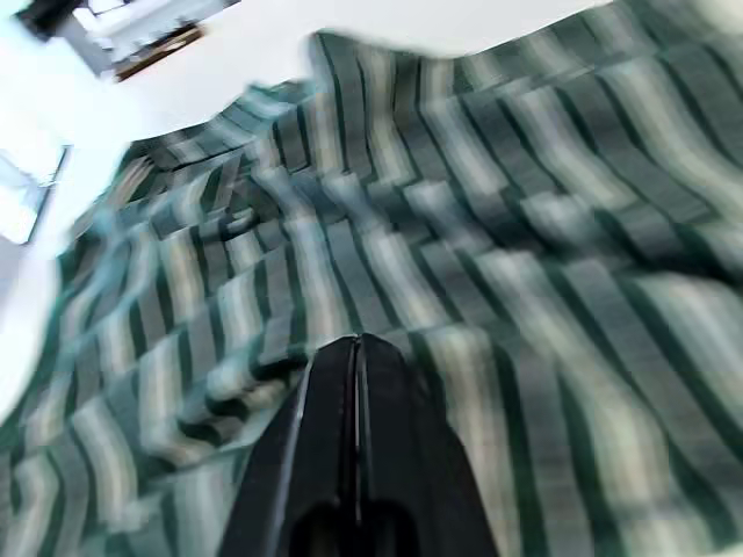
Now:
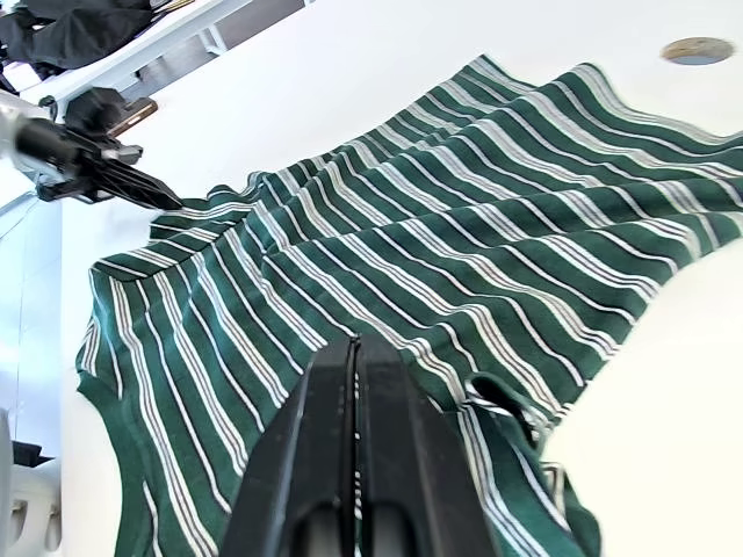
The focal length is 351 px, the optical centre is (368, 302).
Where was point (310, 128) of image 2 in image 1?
hidden
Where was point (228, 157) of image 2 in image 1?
hidden
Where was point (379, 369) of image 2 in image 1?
on the gripper
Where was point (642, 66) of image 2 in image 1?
out of view
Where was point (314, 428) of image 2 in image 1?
on the gripper
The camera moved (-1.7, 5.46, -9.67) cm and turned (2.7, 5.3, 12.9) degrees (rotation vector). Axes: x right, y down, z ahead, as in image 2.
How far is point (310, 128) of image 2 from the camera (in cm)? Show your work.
In image 1: hidden, so can't triangulate
Depth by eye ≈ 40.8 cm
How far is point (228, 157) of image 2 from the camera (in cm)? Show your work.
In image 1: hidden, so can't triangulate
Depth by eye ≈ 42.7 cm
